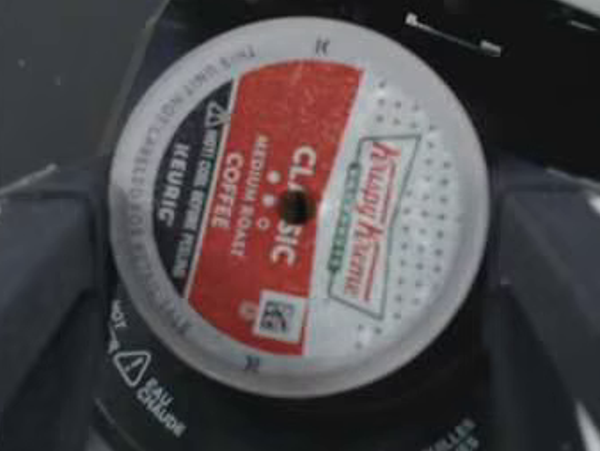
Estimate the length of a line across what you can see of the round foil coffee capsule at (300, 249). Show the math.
Real span ≈ 3.8 cm
Edges: (300, 18), (300, 396)
Span in the image = 396 − 18 = 378 px
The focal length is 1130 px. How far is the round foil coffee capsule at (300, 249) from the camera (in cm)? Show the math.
Depth = focal length × real span ÷ span in the image = 1130 × 3.8 ÷ 378 = 11.4 cm
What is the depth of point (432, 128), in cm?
11.2
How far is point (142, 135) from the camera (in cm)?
11.6
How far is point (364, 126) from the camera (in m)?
0.113
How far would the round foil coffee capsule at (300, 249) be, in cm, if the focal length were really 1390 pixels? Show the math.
Depth = focal length × real span ÷ span in the image = 1390 × 3.8 ÷ 378 = 14.0 cm
